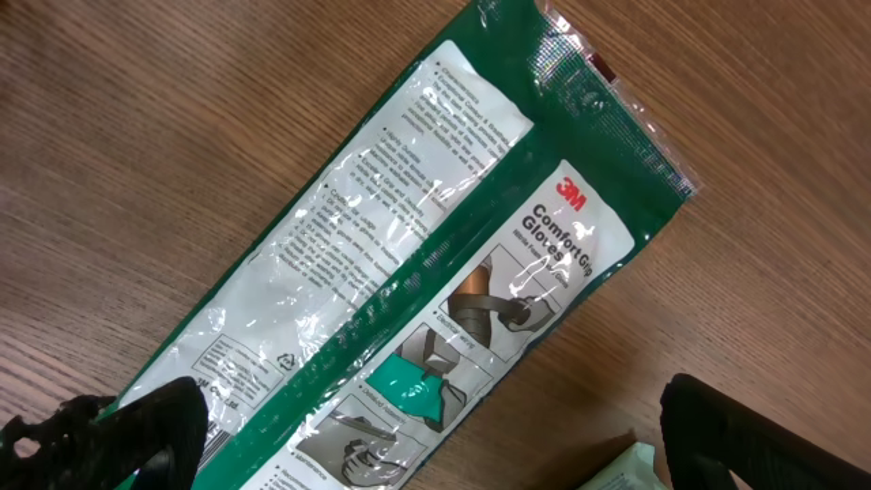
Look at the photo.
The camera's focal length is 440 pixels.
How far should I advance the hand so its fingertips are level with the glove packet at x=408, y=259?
The axial distance from the jaws to the glove packet at x=408, y=259 is 98 millimetres.

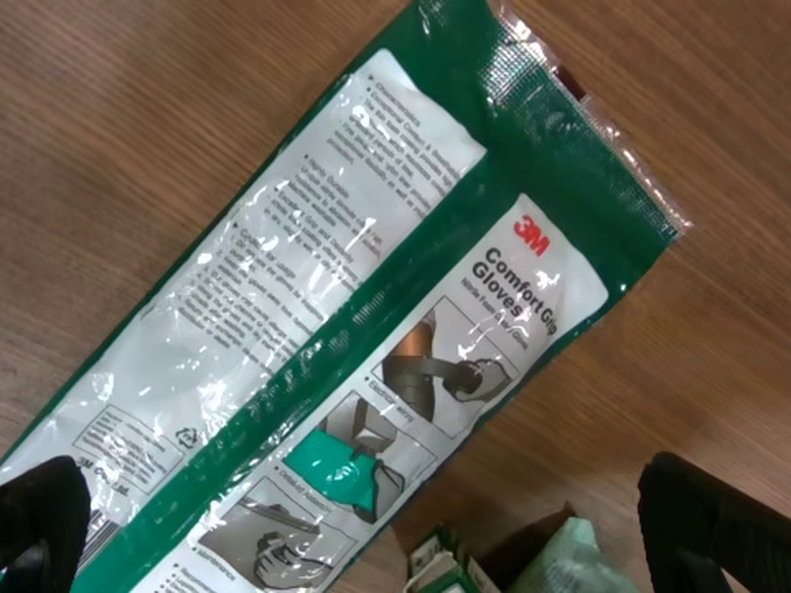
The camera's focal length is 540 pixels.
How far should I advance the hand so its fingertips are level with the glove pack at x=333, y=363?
The axial distance from the jaws to the glove pack at x=333, y=363 is 93 millimetres.

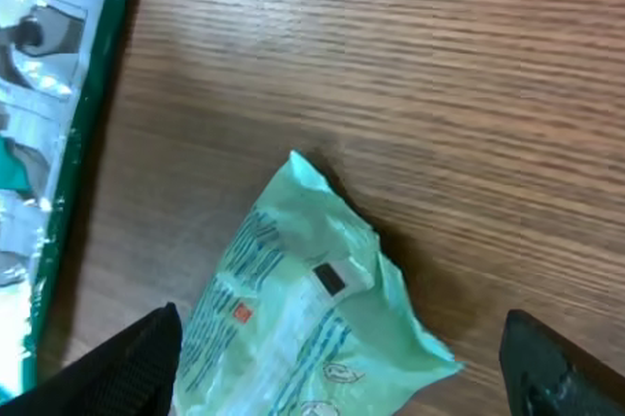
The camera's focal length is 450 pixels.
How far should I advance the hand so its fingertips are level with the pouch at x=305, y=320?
The axial distance from the jaws to the pouch at x=305, y=320 is 23 millimetres.

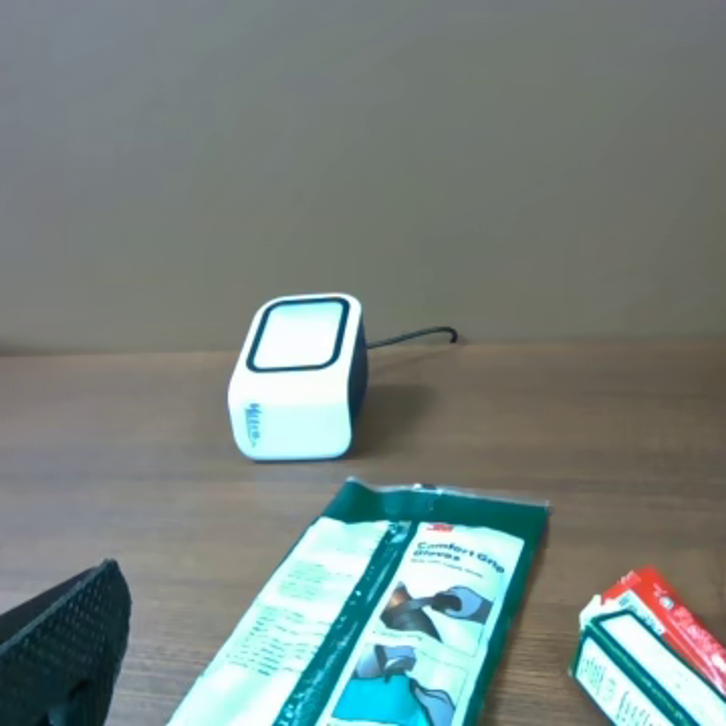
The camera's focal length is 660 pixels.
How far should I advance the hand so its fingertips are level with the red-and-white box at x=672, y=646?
The axial distance from the jaws to the red-and-white box at x=672, y=646 is 130 millimetres.

